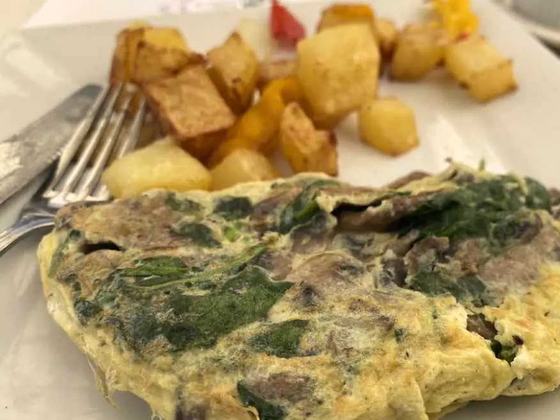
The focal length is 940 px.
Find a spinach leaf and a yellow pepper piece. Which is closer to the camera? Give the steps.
Spinach leaf: pixel (467, 209), depth: about 26.4 cm
Yellow pepper piece: pixel (261, 121), depth: about 31.8 cm
Compare the depths: 26.4 < 31.8
Closer: spinach leaf
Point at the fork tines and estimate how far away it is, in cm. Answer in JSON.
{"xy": [98, 144], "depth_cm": 30.9}
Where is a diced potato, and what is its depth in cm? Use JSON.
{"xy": [156, 171], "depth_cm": 29.2}
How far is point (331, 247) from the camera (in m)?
0.254
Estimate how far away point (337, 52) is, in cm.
32.3
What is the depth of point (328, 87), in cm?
32.2
